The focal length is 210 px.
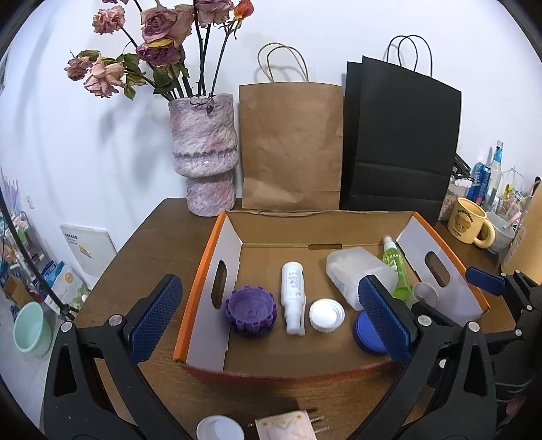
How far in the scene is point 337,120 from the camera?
0.36 meters

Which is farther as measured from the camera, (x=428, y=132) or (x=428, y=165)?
(x=428, y=165)

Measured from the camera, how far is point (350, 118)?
340 millimetres

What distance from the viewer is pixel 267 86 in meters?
0.34

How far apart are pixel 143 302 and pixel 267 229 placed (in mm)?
252

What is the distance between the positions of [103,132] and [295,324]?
2.154ft

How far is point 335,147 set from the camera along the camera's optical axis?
14.76 inches

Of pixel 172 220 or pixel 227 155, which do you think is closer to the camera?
pixel 227 155

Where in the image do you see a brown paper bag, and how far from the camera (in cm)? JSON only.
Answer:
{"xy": [291, 145], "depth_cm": 37.9}

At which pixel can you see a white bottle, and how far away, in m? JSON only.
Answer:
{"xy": [293, 291], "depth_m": 0.227}

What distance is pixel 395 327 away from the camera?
62 millimetres

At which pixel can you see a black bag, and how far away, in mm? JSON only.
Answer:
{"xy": [399, 142], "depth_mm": 315}

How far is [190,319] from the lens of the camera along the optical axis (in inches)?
5.89

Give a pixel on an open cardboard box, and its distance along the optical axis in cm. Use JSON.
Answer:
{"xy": [216, 243], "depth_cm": 24.6}

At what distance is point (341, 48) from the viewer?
1.037ft

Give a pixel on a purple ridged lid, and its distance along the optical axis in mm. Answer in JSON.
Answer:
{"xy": [251, 309], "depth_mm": 199}

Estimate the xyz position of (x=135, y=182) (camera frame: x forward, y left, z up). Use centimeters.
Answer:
(50.4, 38.4, 9.2)

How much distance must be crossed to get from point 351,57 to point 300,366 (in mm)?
531

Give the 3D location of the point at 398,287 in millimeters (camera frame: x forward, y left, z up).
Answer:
(218, -164, -94)

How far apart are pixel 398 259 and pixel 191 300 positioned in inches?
10.75

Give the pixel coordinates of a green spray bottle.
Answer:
[394, 267]

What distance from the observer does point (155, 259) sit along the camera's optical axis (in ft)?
1.00

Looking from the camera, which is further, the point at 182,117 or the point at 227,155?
the point at 227,155
